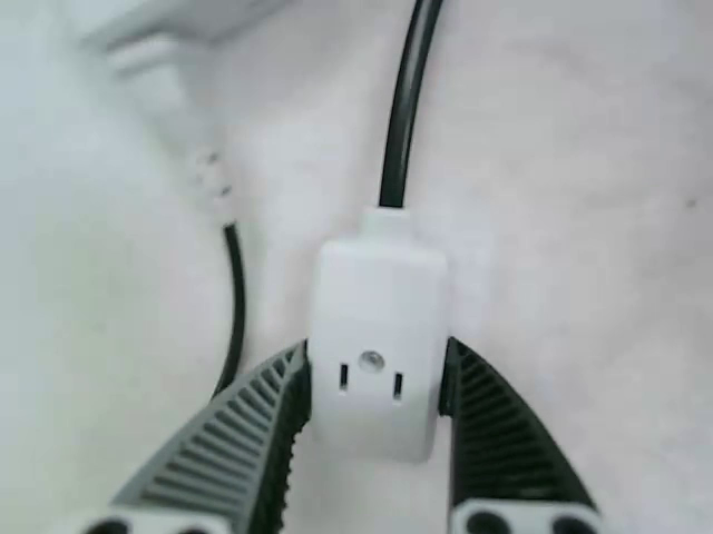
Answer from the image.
Let me check the distance from the white outlet socket @ (374, 312) to the spot at (78, 354). Answer in inches. Round it. Number only.
4
does the white outlet socket @ (374, 312) sit further than 7.9in away from the lens
True or false?
false
How far from the camera would you say the spot at (21, 156) is in inches? Round it. Number only.
5
What distance separates the spot at (78, 354) from the camera in inches? Round it. Number only.
6
Distance from the spot at (21, 156) to the spot at (521, 47) in inches? Round it. Number only.
5
Depth to the spot at (59, 26), please. Answer in inches. Round it. Number only.
5
